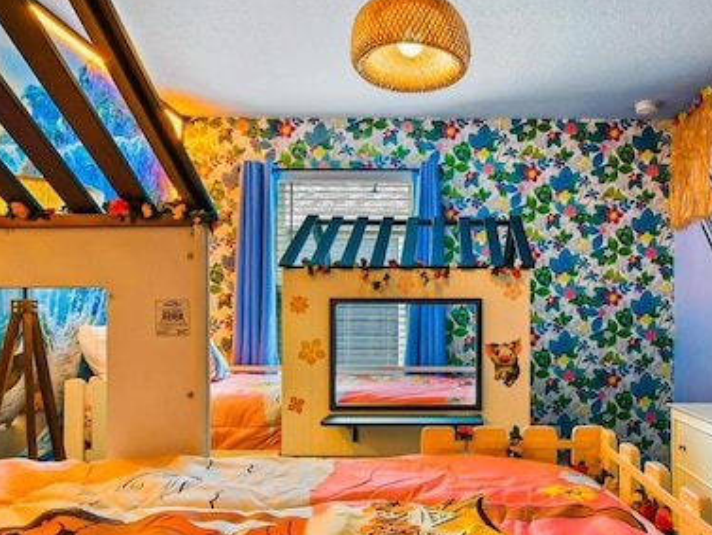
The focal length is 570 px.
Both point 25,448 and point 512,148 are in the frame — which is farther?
point 512,148

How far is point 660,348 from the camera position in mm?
3716

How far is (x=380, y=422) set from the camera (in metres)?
2.66

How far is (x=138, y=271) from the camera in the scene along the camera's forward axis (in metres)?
1.93

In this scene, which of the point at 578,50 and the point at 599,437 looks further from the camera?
the point at 578,50

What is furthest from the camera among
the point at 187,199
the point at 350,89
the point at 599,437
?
the point at 350,89

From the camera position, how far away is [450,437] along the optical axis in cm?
173

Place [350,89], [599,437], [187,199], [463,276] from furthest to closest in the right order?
[350,89] → [463,276] → [187,199] → [599,437]

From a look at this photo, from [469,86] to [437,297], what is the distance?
1.40 metres

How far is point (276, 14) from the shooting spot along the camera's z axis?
2692 millimetres

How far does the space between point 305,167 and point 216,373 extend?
4.95ft

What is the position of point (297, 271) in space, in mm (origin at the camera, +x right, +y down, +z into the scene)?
(-263, 18, 2838)

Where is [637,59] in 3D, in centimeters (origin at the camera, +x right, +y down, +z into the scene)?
(149, -111, 286)

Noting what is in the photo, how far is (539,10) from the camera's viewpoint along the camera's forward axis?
2.47m

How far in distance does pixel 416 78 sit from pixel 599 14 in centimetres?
114

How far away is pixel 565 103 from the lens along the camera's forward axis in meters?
3.52

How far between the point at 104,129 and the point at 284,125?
2.47 m

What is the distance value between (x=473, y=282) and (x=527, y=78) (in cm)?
132

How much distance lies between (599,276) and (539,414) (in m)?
1.05

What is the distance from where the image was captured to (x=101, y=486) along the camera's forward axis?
5.09ft

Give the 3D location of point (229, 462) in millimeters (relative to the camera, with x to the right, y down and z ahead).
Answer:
(-350, 559, 1724)

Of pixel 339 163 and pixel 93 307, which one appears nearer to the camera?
pixel 93 307

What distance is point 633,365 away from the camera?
147 inches
